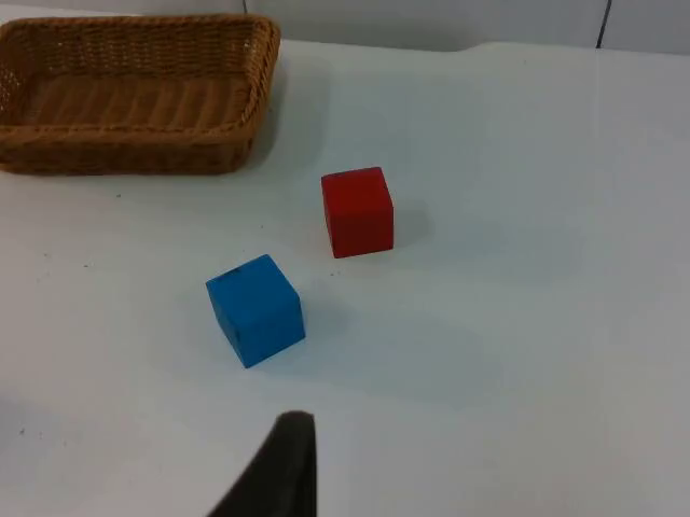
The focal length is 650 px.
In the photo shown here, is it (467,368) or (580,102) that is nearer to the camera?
(467,368)

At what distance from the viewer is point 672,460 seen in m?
0.41

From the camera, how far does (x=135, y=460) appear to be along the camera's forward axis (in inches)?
16.91

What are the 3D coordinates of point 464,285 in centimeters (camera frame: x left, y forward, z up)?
(-9.3, 50.8, -0.7)

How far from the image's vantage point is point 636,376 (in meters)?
0.45

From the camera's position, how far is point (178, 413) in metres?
0.45

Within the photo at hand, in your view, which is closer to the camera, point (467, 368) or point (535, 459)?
point (535, 459)

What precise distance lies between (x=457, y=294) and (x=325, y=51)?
0.37 meters

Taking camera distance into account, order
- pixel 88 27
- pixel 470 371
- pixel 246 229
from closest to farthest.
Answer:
1. pixel 470 371
2. pixel 246 229
3. pixel 88 27

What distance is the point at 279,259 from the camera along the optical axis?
1.762 ft

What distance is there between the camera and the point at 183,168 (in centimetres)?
59.9

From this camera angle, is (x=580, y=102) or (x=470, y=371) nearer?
(x=470, y=371)

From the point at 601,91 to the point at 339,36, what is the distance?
300 mm

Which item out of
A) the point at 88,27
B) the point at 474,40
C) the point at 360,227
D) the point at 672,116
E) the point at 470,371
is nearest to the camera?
the point at 470,371

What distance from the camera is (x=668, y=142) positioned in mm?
603

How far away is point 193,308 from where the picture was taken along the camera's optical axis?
508 millimetres

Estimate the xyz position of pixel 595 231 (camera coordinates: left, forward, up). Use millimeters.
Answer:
(-204, 537, 38)

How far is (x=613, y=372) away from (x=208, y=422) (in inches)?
10.92

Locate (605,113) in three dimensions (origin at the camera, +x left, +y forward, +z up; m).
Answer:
(-0.251, 0.636, 0.157)

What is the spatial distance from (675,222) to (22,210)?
0.56 m

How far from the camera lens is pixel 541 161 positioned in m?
0.60

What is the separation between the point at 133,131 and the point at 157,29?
179 mm

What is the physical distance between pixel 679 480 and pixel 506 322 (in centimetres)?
14.8
